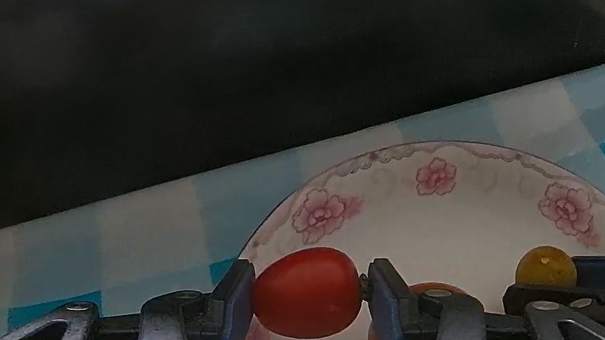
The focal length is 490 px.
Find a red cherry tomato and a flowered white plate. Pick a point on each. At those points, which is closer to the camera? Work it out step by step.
Red cherry tomato: at (307, 295), depth ≈ 13.4 cm
Flowered white plate: at (453, 212), depth ≈ 21.5 cm
Compare the depths: 13.4 < 21.5
Closer to the camera: red cherry tomato
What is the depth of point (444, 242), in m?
0.208
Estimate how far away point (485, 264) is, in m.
0.200
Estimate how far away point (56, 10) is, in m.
0.160
